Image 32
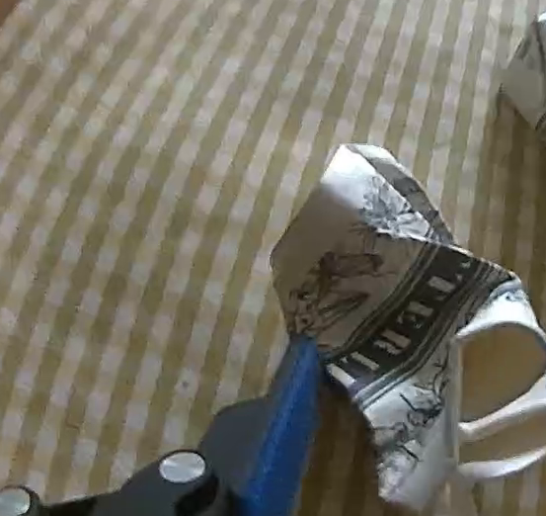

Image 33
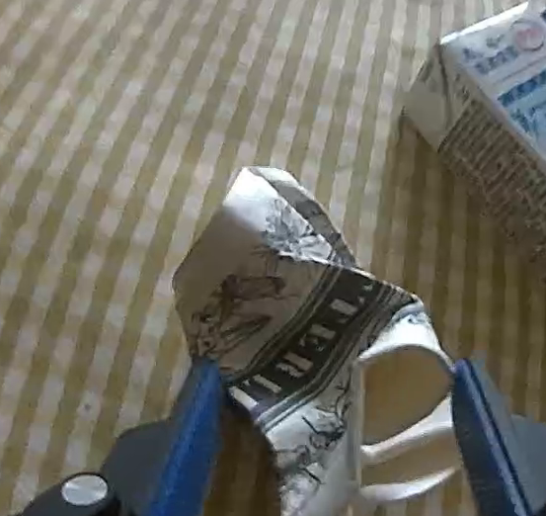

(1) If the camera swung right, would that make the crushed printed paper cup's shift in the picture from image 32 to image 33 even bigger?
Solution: yes
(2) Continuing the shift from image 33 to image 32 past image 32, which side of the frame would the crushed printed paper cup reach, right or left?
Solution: right
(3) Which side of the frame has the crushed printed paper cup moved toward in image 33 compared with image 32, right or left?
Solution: left
